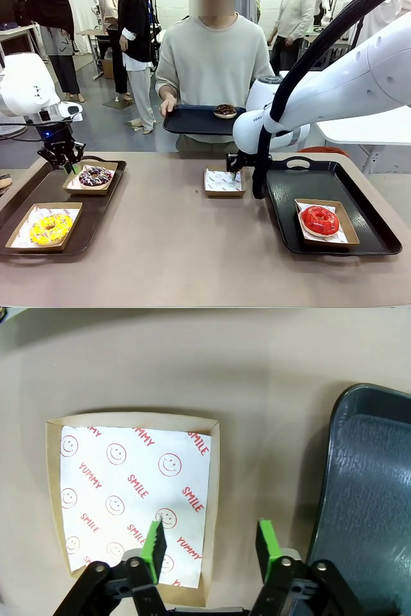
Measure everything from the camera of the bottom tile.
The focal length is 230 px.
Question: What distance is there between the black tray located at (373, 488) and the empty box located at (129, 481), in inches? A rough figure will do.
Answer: Around 8 in.

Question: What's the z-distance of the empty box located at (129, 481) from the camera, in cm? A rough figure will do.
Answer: Around 17 cm.

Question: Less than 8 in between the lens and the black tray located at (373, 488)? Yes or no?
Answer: Yes.

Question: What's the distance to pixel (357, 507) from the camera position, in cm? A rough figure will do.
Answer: Around 16 cm.

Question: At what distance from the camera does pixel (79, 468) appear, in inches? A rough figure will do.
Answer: Around 7 in.

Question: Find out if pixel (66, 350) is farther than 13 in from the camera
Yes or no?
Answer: No.

